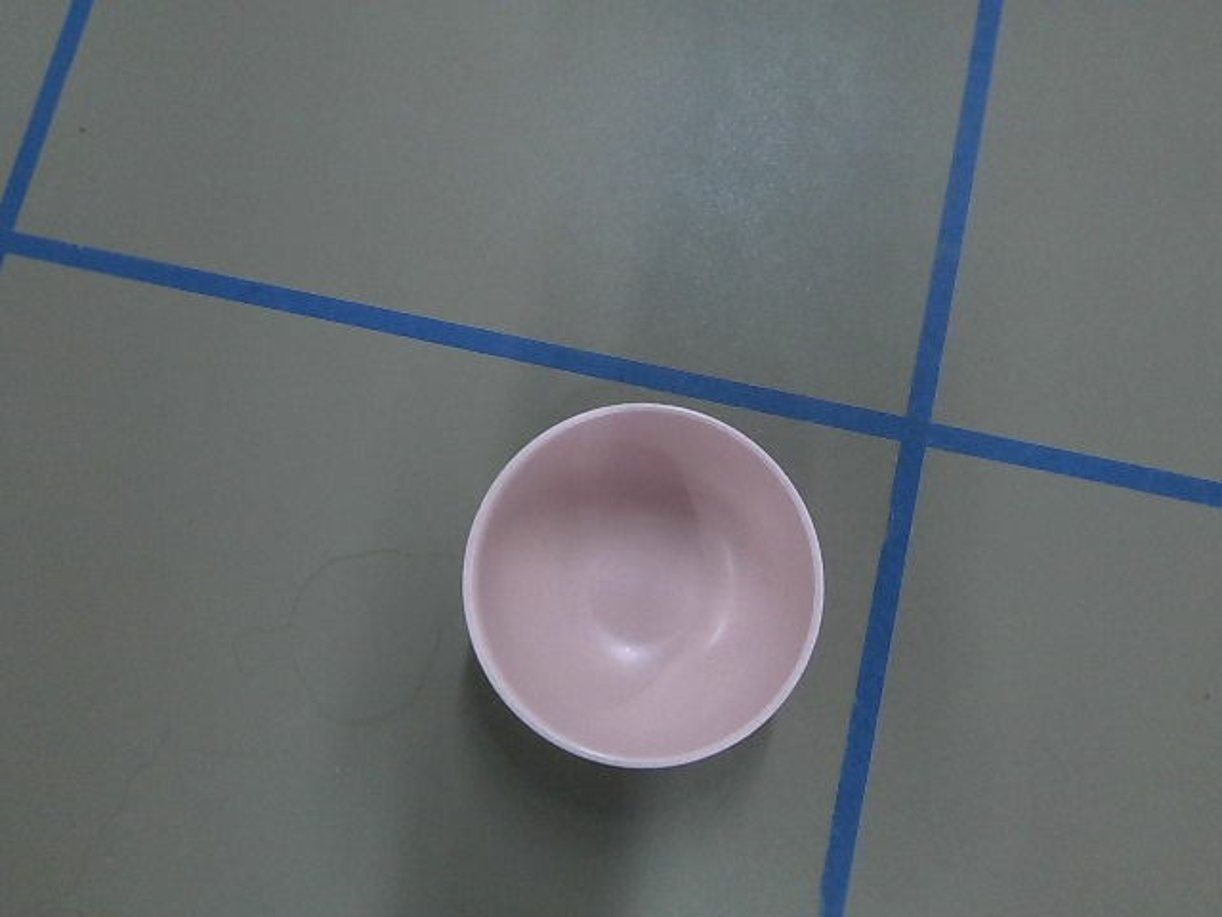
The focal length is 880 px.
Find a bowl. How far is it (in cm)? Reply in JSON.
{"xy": [642, 564], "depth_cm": 35.6}
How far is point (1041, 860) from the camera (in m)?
0.33
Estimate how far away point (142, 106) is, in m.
0.39
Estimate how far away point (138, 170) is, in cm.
38.7
